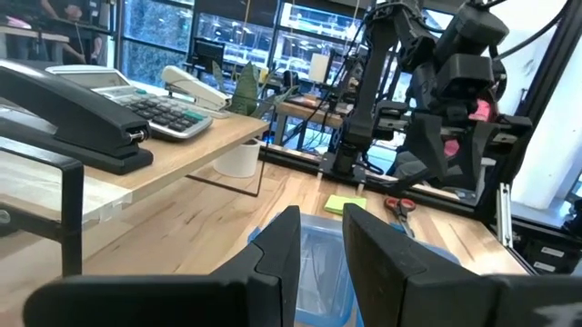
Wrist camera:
In this image, the depth of pixel 439,134 is roughly 34.2 centimeters.
The estimated depth of pixel 456,175 from the camera is 36.1 centimeters.
When pixel 488,177 and pixel 46,173 are compared by camera distance, the farther is pixel 488,177.
The z-distance from the camera to pixel 138,106 is 31.1 centimeters.
In the comparison between pixel 116,179 and pixel 298,138, the closer to the camera is pixel 116,179.
